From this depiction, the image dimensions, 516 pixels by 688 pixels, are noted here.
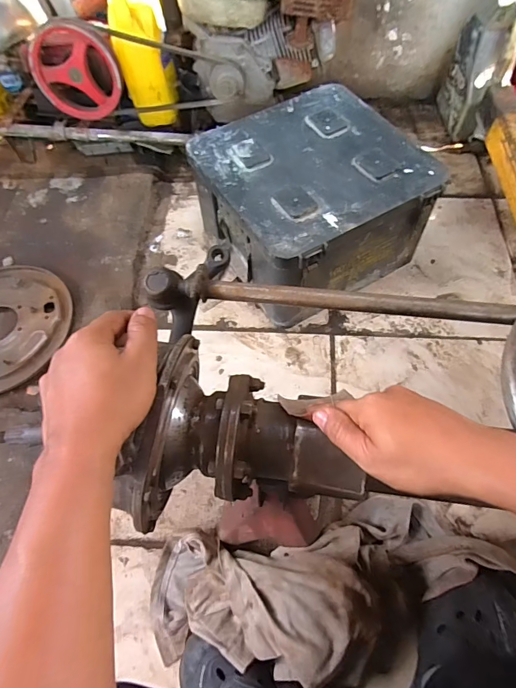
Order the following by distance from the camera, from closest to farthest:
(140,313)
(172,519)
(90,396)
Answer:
(90,396), (140,313), (172,519)

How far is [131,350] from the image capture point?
0.969ft

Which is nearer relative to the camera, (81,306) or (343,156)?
(343,156)

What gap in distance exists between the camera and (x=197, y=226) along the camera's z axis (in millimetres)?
952

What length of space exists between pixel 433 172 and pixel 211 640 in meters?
0.80

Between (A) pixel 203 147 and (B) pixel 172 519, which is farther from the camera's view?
(A) pixel 203 147

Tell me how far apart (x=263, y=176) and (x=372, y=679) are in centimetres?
78.8

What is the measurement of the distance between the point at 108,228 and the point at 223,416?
72.2cm

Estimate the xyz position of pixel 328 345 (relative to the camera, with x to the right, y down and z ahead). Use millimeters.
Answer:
(141, 3, 802)

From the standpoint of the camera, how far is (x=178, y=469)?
0.39 m

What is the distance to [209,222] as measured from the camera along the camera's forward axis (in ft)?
2.92

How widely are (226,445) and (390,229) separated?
1.811 ft

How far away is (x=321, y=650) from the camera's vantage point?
482mm

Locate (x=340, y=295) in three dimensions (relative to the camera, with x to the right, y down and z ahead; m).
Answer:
(0.090, -0.054, 0.439)

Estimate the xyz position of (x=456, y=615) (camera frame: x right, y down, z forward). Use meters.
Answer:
(0.258, 0.354, 0.522)

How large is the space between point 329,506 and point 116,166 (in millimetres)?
932

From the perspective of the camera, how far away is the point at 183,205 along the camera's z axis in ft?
3.23

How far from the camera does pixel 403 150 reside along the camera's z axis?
0.73 metres

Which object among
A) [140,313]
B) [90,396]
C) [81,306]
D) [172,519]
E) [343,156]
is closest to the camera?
[90,396]

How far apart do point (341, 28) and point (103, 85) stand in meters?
0.60

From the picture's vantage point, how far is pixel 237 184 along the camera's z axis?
28.06 inches

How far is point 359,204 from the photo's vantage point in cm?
68.1

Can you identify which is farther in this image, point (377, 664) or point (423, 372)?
point (423, 372)
